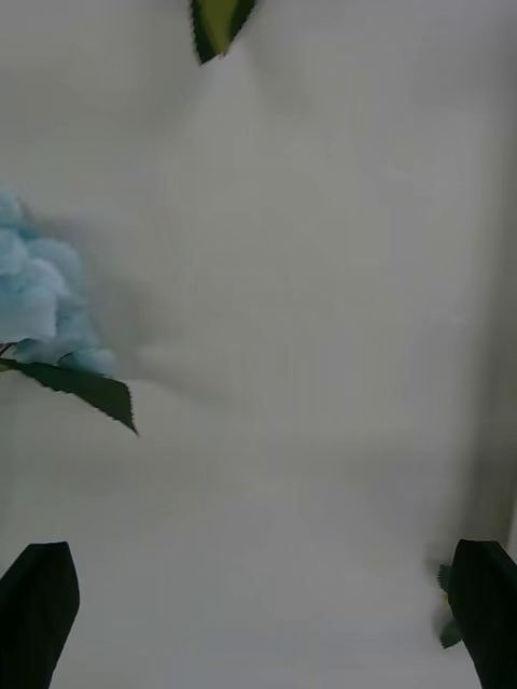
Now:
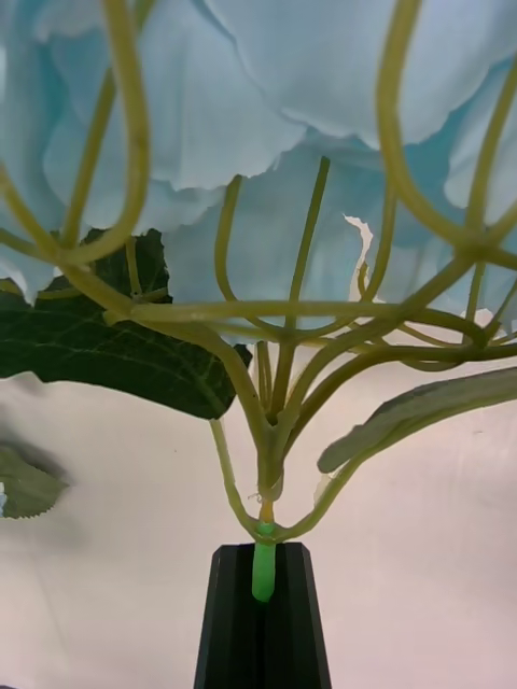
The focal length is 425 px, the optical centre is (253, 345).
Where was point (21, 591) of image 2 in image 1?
out of view
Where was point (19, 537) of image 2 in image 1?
out of view
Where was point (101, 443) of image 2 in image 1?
out of view
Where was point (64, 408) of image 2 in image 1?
out of view
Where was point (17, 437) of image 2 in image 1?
out of view
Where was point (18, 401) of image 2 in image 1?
out of view
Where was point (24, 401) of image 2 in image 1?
out of view
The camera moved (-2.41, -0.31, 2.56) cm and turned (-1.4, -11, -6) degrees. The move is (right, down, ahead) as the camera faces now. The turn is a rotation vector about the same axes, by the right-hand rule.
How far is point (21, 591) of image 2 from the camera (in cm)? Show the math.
Same point in image 1: out of view, so can't triangulate
Depth: about 37.9 cm
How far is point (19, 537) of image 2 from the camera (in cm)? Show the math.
Same point in image 1: out of view, so can't triangulate
Depth: about 34.9 cm
